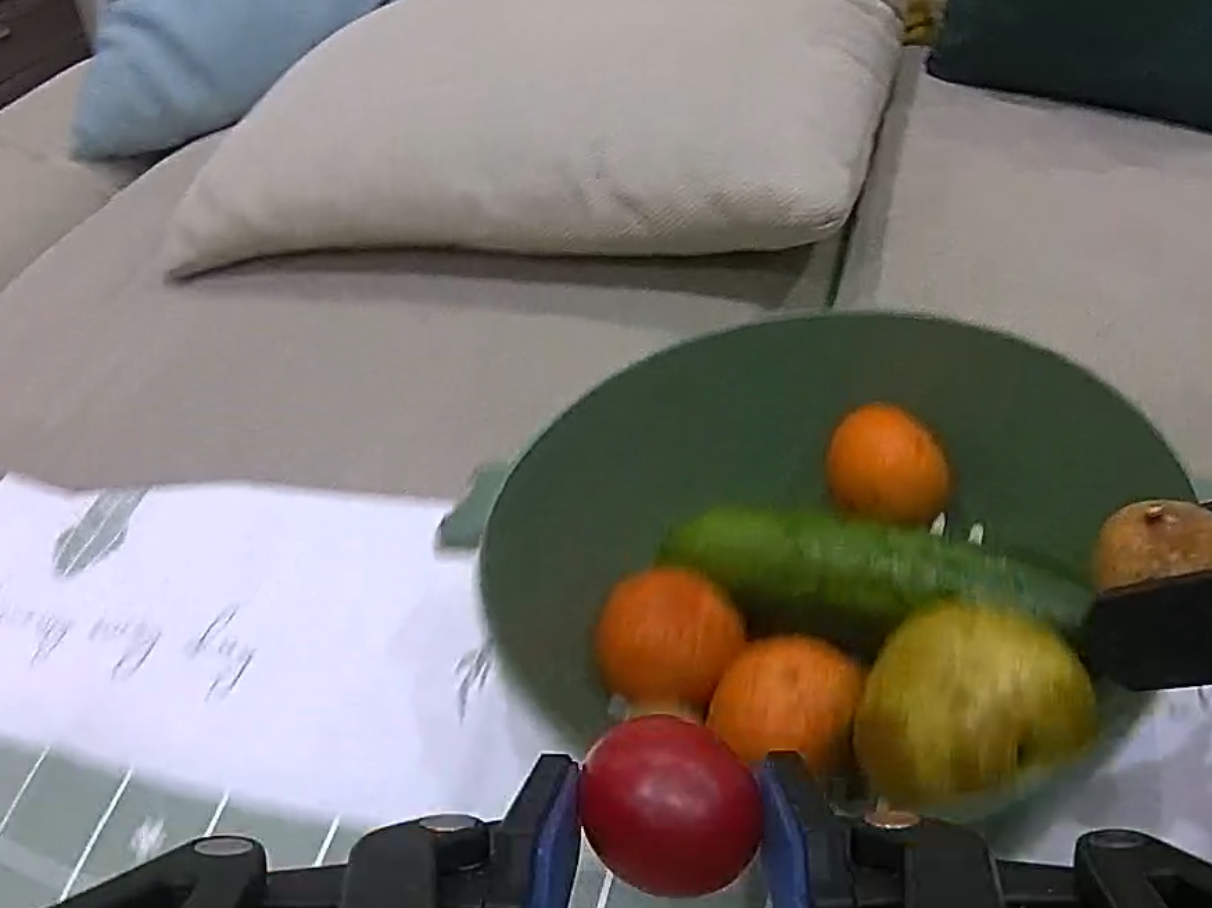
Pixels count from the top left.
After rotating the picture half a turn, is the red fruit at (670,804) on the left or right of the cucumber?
right
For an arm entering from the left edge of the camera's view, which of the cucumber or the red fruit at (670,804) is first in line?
the red fruit
